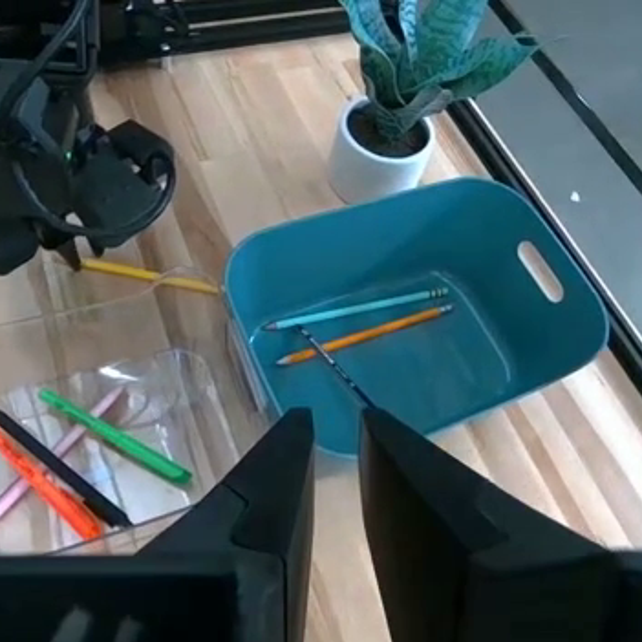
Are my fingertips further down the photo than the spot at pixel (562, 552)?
No
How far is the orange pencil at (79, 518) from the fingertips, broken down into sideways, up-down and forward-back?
Left by 16.8 centimeters, down by 23.2 centimeters, forward by 27.1 centimeters
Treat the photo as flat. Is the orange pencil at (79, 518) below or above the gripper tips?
Below
